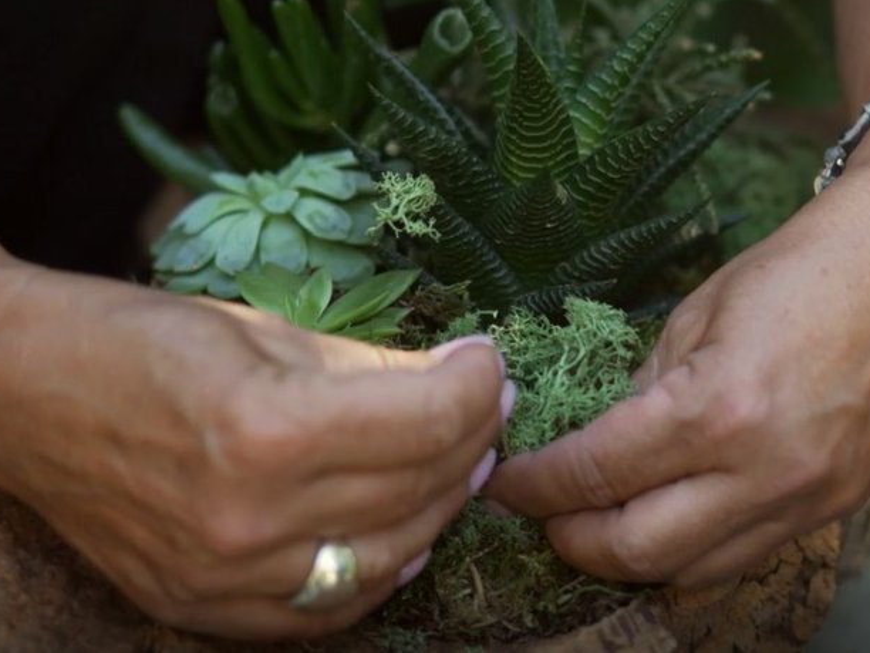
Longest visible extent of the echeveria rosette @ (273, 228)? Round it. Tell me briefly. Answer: around 0.08 meters
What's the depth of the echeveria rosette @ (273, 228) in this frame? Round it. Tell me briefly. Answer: I'd estimate 0.84 meters.
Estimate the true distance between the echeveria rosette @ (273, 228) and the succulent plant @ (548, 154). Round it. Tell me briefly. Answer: About 0.11 meters apart.
